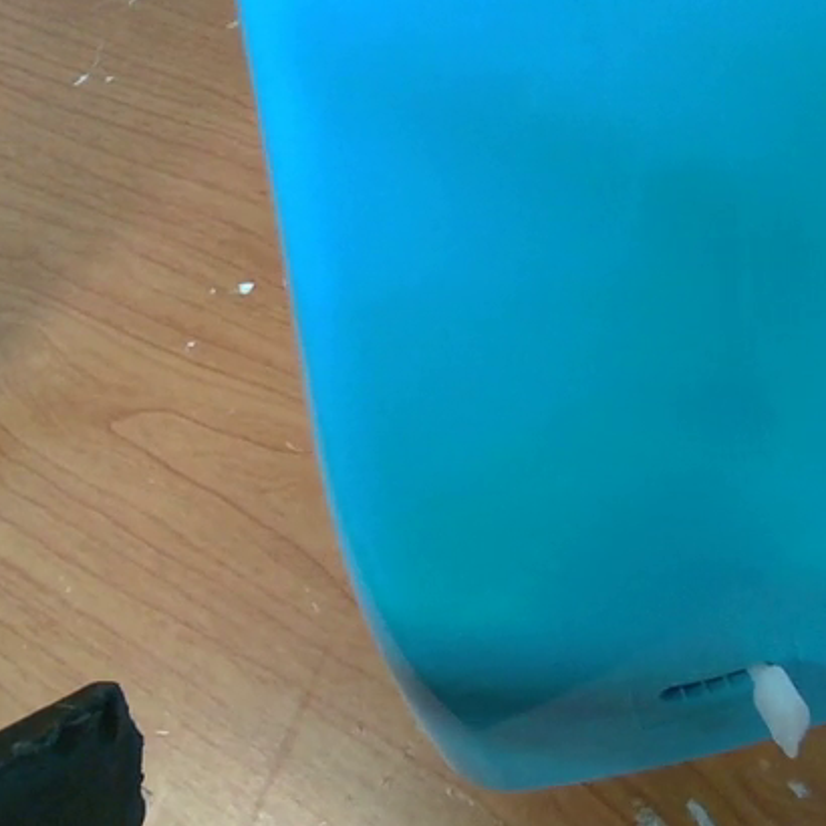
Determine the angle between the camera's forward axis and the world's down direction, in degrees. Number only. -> 26
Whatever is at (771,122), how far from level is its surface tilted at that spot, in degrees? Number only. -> 51
